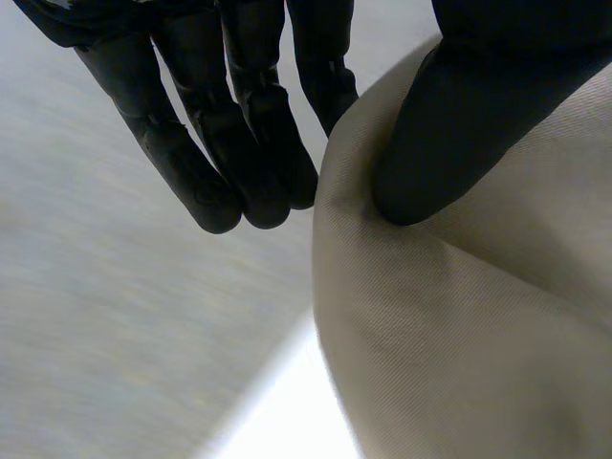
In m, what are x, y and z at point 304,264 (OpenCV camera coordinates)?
(-0.004, 0.048, 0.568)

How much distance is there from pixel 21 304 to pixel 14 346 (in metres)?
0.052

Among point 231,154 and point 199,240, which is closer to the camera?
point 231,154

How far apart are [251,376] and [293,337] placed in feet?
0.272

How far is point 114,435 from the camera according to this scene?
0.492 m

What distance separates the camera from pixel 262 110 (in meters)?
0.133

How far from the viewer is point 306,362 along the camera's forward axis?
57.5 cm

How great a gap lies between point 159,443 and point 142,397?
7.1cm

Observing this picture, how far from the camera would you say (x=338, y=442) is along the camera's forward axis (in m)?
0.597

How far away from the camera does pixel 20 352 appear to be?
0.455m

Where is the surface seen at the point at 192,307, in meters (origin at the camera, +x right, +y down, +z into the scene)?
(-0.158, 0.103, 0.518)

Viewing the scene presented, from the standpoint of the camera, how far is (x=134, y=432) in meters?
0.500

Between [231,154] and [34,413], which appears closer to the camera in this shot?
[231,154]

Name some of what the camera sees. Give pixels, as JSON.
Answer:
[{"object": "beige cloth", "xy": [459, 335]}]

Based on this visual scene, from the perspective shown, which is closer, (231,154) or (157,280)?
(231,154)

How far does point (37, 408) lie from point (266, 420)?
0.974 feet

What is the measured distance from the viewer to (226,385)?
53.8cm

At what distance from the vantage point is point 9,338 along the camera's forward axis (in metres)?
0.451
